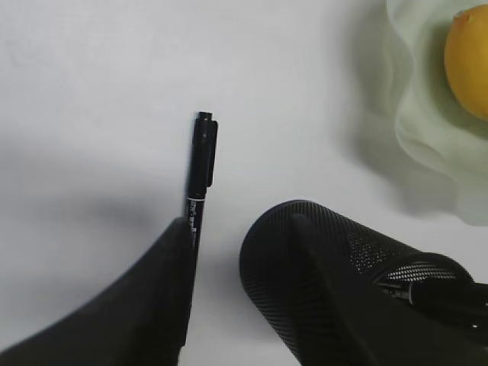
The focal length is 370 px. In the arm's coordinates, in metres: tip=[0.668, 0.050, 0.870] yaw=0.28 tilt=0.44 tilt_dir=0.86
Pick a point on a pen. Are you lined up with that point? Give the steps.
Pen: at (200, 175)
Going straight down, the gripper lands at: (173, 182)
Gap right in the picture ≈ 0.014 m
Gap up in the picture ≈ 0.004 m
Picture right, in the arm's axes = (cos(yaw), sin(yaw)) = (cos(0.28), sin(0.28)) = (0.961, 0.276)
Picture up, in the arm's axes = (-sin(yaw), cos(yaw)) = (-0.276, 0.961)
Move = gap right × picture right + gap up × picture up = 0.014 × (0.961, 0.276) + 0.004 × (-0.276, 0.961) = (0.012, 0.008) m
Target = tip + move = (0.668, 0.050) + (0.012, 0.008) = (0.680, 0.058) m
Distance to move = √(0.012² + 0.008²) = 0.014 m
Lined up (within 0.02 m)? 0.014 < 0.02, so yes
